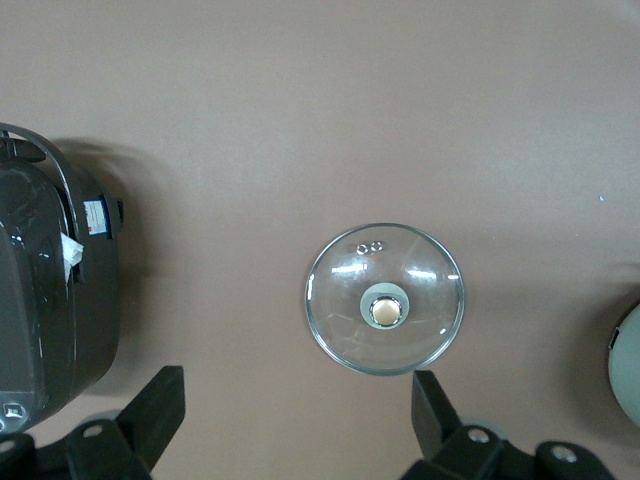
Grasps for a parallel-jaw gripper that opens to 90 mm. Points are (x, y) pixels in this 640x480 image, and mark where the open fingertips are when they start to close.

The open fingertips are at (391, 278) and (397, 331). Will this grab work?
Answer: Yes

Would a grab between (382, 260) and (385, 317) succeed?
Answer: No

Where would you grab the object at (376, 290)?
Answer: [[384, 277], [385, 334]]

